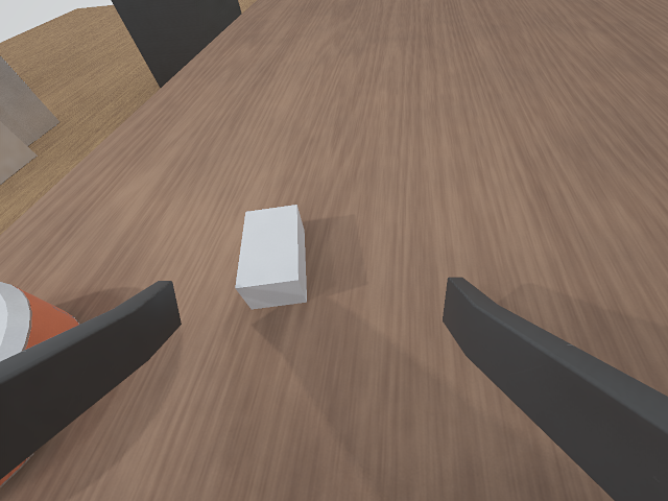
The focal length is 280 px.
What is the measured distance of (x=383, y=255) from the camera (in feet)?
0.485

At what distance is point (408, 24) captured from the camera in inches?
13.87

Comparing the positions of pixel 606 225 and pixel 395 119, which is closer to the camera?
pixel 606 225

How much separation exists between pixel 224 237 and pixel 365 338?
101 mm

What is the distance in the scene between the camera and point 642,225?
142mm

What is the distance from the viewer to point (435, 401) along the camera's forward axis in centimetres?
10.6

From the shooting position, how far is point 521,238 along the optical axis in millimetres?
145

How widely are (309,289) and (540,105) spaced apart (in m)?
0.226

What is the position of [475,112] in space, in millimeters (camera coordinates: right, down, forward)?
(110, -107, 219)

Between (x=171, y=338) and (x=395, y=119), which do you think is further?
(x=395, y=119)

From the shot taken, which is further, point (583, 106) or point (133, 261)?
point (583, 106)

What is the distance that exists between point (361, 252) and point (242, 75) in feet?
0.899

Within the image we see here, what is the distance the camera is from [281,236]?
0.135m

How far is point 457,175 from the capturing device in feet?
0.585

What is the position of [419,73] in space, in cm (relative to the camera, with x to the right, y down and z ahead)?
(8.1, -16.8, 26.9)

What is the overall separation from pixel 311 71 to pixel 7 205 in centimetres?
184.6

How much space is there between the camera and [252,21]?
1.414 ft
